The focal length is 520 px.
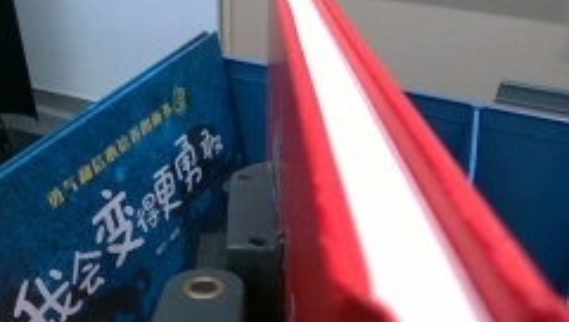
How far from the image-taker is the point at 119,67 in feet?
5.711

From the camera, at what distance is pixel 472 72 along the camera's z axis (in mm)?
1405

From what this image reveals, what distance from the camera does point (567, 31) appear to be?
1.284 meters

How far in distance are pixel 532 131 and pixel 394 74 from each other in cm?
122.3

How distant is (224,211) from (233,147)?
4.3cm

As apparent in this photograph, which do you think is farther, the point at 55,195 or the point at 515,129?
the point at 515,129

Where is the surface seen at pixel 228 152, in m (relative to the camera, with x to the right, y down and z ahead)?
(-0.037, -0.005, 0.339)

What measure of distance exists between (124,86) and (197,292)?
19.2 cm

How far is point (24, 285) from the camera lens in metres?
0.198

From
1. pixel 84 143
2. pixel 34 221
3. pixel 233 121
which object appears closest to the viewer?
pixel 34 221

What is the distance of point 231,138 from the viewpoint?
0.339 m

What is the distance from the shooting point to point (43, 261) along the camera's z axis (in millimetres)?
206

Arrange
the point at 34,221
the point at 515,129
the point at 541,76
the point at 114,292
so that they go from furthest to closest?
the point at 541,76 → the point at 515,129 → the point at 114,292 → the point at 34,221

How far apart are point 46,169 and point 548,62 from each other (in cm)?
138.7

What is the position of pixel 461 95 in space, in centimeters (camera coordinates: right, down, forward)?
(48.6, -18.0, 145.4)

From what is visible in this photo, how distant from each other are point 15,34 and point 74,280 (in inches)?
58.85

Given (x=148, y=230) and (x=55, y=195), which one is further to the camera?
(x=148, y=230)

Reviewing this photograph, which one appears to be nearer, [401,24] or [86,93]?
[401,24]

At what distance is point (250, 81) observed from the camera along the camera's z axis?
1.081 ft

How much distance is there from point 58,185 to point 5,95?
160.7 centimetres

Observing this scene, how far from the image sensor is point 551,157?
0.293 meters

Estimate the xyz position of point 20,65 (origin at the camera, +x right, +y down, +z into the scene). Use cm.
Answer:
(-80.7, -29.3, 152.9)

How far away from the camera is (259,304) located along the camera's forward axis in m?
0.089
